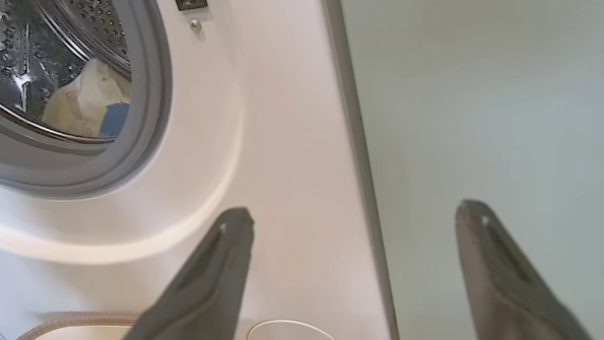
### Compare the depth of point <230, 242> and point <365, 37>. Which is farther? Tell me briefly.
Point <365, 37>, by depth.

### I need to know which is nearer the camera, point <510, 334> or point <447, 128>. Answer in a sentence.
Point <510, 334> is closest.

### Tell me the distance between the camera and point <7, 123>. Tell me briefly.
Close to 58.7 cm.

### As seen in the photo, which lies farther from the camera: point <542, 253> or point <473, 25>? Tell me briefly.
Point <542, 253>.

